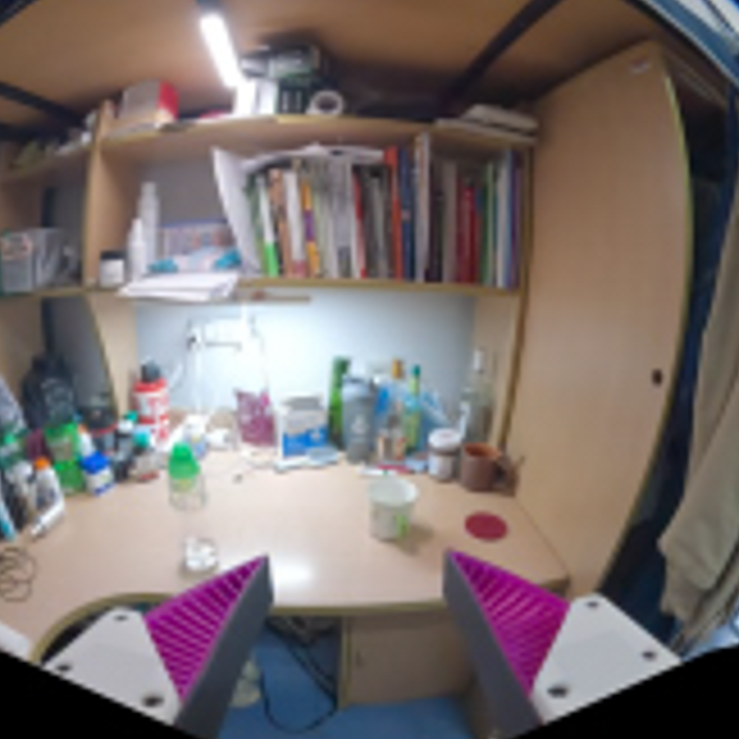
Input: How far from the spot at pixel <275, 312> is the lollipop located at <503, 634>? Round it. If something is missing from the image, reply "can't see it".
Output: can't see it
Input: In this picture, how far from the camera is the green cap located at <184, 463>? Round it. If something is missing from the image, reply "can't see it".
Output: 55 centimeters
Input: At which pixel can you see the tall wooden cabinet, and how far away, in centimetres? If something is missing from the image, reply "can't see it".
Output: <604, 307>, 58 centimeters
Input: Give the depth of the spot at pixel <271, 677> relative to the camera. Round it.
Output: 103 centimeters
